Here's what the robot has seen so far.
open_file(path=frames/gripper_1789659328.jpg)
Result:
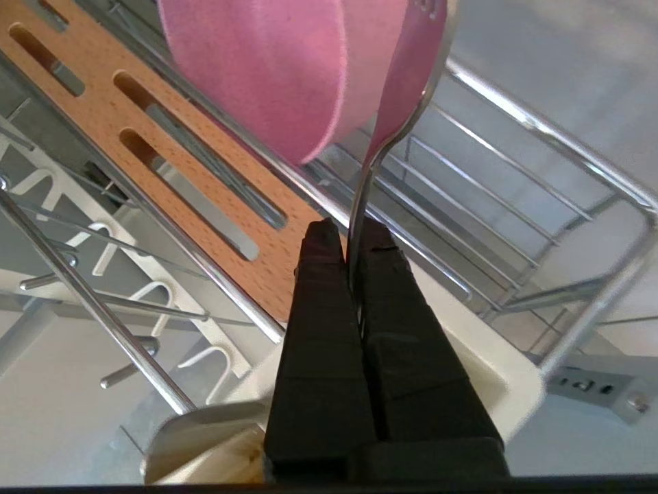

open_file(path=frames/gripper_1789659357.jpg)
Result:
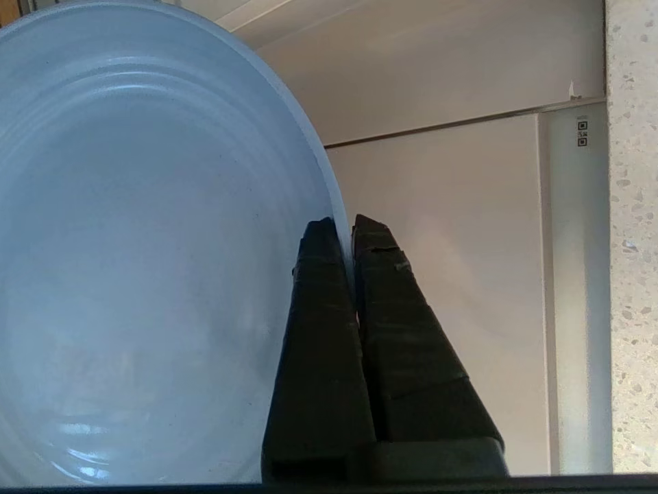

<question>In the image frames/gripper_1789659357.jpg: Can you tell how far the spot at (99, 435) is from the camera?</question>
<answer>Its depth is about 7.4 inches.</answer>
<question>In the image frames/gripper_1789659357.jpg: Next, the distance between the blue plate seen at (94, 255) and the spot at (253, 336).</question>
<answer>It comes to 3.2 inches.</answer>
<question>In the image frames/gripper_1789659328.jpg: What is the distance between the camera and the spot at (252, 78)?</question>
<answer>It's about 9.4 inches away.</answer>
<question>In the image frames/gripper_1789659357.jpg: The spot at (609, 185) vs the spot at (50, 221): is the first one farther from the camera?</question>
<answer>Yep</answer>
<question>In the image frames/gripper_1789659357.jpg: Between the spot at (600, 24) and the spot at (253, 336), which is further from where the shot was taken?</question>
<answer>Looks like the spot at (600, 24).</answer>
